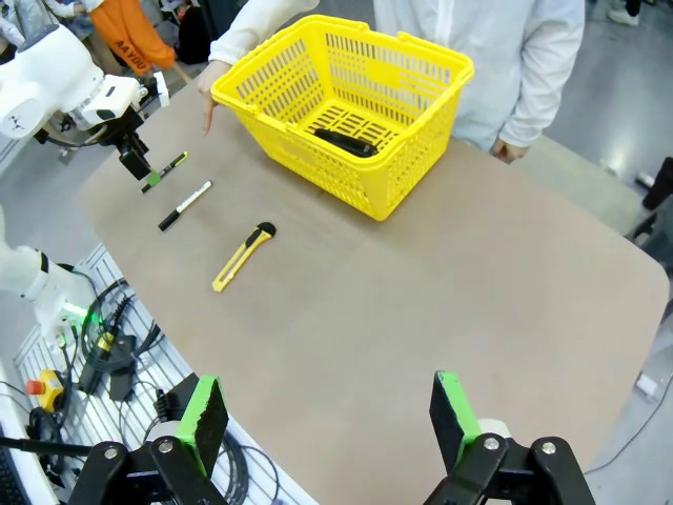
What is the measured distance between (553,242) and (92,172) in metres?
2.919

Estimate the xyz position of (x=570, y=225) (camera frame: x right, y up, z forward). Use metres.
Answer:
(0.373, 0.057, 0.529)

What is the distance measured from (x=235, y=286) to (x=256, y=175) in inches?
8.94

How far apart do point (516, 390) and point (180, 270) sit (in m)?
0.572

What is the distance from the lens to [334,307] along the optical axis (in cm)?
55.2

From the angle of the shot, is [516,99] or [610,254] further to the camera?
[516,99]

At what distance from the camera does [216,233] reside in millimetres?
662

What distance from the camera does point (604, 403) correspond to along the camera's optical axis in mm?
407

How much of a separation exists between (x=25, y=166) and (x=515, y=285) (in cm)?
416.7

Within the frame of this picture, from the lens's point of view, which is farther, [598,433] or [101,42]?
[101,42]

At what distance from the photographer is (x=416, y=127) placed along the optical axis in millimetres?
428

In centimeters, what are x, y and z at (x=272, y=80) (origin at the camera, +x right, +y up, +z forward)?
(-11.4, 32.5, 62.8)

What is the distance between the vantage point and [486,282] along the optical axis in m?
0.522

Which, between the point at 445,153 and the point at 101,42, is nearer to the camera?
the point at 445,153

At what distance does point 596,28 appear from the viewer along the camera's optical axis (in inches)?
82.46

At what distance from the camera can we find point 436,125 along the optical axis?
1.607 feet

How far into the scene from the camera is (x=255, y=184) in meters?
0.693

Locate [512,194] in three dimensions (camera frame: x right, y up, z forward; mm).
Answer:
(288, 110, 575)

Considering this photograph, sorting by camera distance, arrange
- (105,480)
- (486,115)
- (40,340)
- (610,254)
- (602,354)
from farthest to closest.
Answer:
(40,340)
(486,115)
(610,254)
(602,354)
(105,480)

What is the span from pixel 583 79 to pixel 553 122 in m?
0.559

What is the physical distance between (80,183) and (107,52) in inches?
39.37

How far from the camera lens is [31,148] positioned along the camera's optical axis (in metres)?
2.947

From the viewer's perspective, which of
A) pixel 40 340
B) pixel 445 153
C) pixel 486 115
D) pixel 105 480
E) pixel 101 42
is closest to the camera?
pixel 105 480
